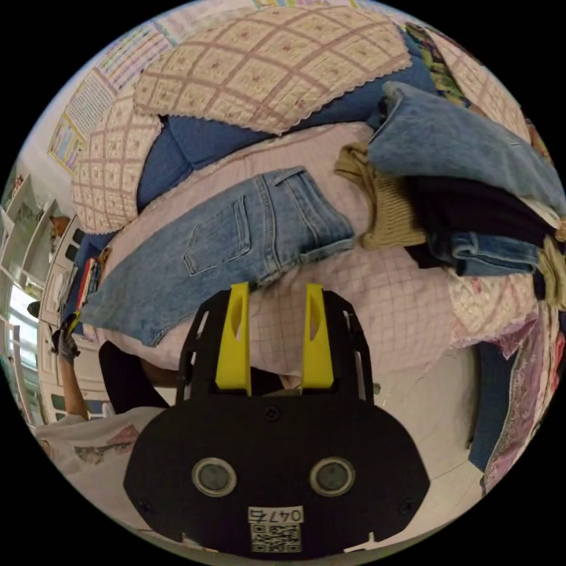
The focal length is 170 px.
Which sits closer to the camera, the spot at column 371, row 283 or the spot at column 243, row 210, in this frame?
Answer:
the spot at column 371, row 283
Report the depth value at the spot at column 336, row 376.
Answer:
~2.4 in
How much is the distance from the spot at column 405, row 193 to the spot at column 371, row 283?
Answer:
~5.4 in
